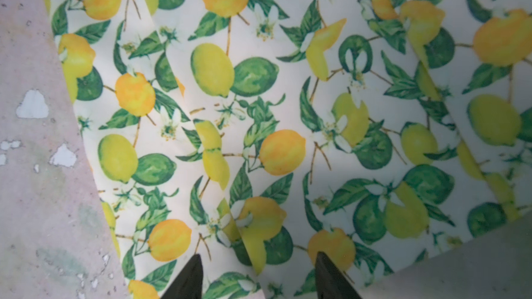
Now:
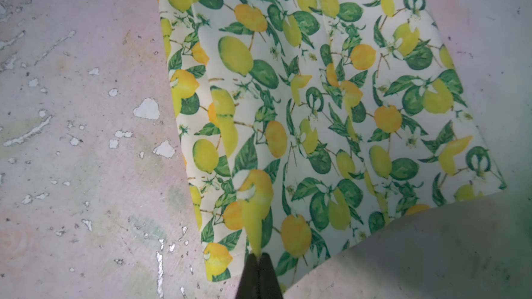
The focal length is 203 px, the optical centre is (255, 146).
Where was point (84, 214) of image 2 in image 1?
out of view
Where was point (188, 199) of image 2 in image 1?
[103, 219]
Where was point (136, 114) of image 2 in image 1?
[20, 115]
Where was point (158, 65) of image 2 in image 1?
[34, 40]
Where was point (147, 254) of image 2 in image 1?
[66, 294]
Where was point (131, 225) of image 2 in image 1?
[41, 260]
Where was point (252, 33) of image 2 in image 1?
moved
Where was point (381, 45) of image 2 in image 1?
out of view
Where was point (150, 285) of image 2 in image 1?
out of view
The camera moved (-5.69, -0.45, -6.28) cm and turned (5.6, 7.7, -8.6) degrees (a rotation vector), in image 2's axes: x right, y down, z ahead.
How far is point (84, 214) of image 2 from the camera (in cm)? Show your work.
Match in image 1: out of view, so can't triangulate
Depth by eye: about 16.0 cm
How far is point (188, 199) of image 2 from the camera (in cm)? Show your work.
Match in image 1: (103, 219)
Lens distortion: small
Corrected for the turn = (103, 219) rotated by (-5.6, -7.7, 8.6) degrees = (35, 223)
Disparity in x = 35 - 188 = -153 px
Pixels from centre = 35 - 255 = -220 px
Depth = (focal length * move right - pixels from centre * move ahead) / disparity = (203 * (-5.69) - (-220) * (-6.28)) / (-153) = (-1155.07 - 1381.6) / (-153) = -2536.67 / (-153) = 16.6 cm
